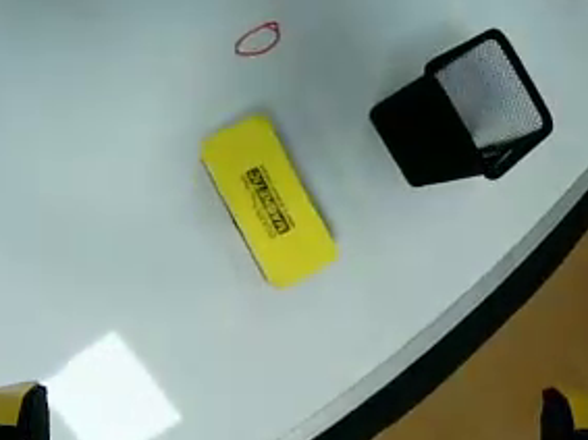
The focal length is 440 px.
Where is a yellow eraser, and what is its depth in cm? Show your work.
Position in the image: (246, 158)
Edges: (227, 126), (307, 274)
Span in pixels = √((307 − 227)² + (274 − 126)²) = 168 px
Actual span ≈ 11.0 cm
Depth = focal length × actual span ÷ span in pixels = 440 × 11.0 ÷ 168 = 28.8 cm
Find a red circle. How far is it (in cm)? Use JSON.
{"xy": [269, 28], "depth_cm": 31.6}
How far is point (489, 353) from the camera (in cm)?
123.6
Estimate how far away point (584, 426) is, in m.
0.065
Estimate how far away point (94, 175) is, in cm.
28.0
